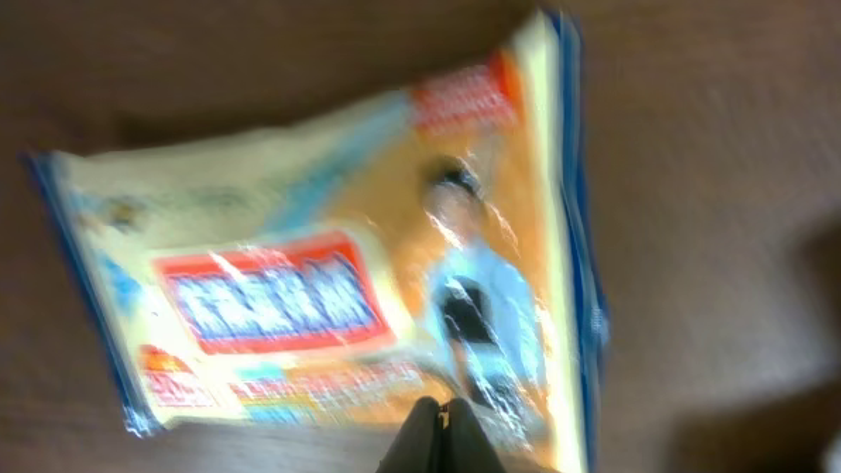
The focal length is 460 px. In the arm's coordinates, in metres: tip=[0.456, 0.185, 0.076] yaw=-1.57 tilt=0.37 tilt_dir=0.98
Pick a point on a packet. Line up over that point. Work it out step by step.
Packet: pixel (333, 263)
Going straight down, the gripper lands at: (493, 326)
Error right in the picture ≈ -0.054 m
Error up in the picture ≈ 0.018 m
Picture right, in the arm's axes = (cos(yaw), sin(yaw)) = (cos(-1.57), sin(-1.57)) = (0.001, -1.000)
Picture up, in the arm's axes = (-sin(yaw), cos(yaw)) = (1.000, 0.001)
Move = error right × picture right + error up × picture up = -0.054 × (0.001, -1.000) + 0.018 × (1.000, 0.001) = (0.018, 0.054) m
Goal = tip + move = (0.456, 0.185) + (0.018, 0.054) = (0.474, 0.239) m
Length of the move = √(0.018² + 0.054²) = 0.057 m
Lined up to begin with (within 0.02 m)? 0.057 ≥ 0.02, so no
